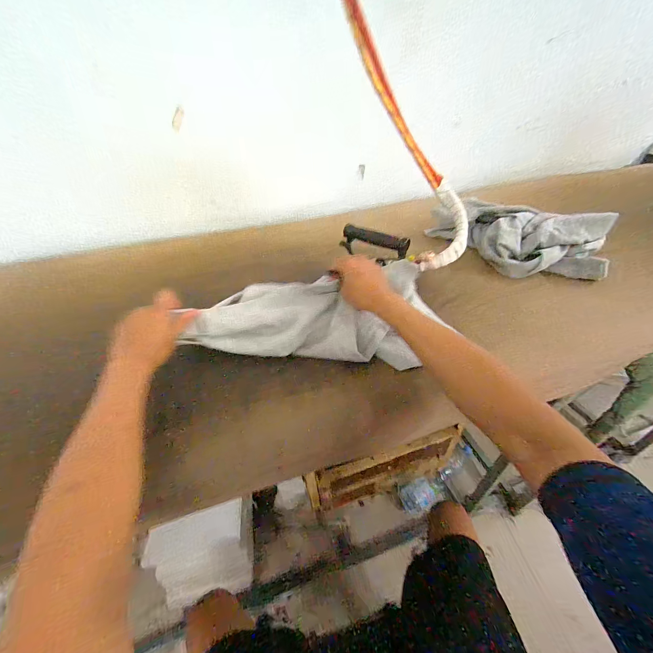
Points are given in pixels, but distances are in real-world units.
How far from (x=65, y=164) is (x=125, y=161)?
0.17 m

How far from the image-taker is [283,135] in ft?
3.47

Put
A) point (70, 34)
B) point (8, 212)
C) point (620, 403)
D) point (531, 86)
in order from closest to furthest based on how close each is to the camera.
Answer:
1. point (620, 403)
2. point (70, 34)
3. point (8, 212)
4. point (531, 86)

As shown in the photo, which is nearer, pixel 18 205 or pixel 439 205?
pixel 439 205

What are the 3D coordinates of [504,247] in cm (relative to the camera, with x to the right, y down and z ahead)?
(39.8, -17.8, 64.2)

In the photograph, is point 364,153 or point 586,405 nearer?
point 586,405

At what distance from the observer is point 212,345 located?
1.588 feet

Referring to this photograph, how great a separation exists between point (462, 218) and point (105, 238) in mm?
1166

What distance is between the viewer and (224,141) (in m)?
1.06

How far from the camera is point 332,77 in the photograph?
36.58 inches

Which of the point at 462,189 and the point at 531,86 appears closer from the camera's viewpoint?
the point at 531,86

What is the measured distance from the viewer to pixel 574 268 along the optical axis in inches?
25.34

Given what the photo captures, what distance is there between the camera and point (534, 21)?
0.98 metres

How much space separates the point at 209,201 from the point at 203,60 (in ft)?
1.35

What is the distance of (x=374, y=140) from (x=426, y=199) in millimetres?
380

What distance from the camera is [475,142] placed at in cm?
129.9

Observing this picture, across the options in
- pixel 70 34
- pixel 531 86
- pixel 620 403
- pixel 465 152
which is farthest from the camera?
pixel 465 152

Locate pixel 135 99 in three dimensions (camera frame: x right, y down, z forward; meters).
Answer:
(-0.593, -0.705, 0.892)

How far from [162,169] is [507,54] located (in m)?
1.34

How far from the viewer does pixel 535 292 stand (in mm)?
703

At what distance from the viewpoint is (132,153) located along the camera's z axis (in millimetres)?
964

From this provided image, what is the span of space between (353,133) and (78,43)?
814 mm

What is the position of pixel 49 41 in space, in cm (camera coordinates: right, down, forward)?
(-73.3, -75.5, 75.9)
